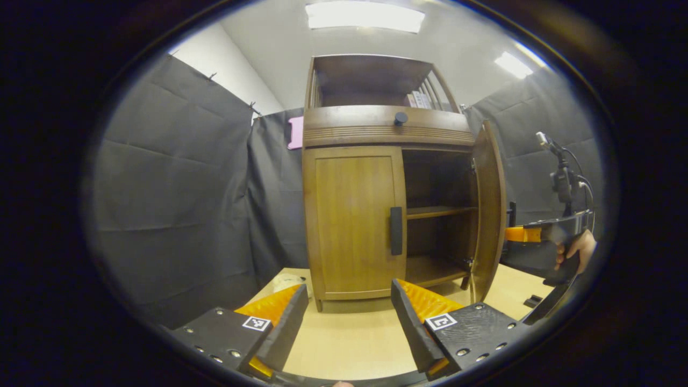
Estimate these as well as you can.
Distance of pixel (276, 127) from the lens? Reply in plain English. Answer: Close to 137.7cm.
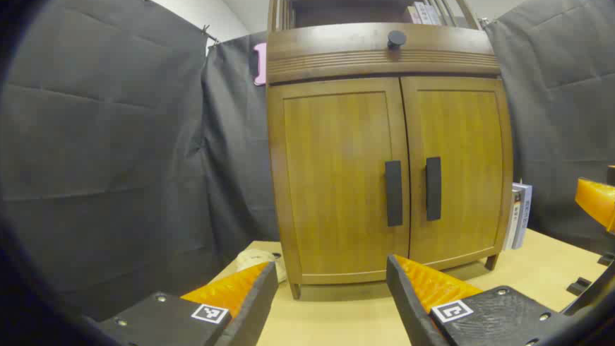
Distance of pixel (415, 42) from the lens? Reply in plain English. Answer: Close to 40.4cm.
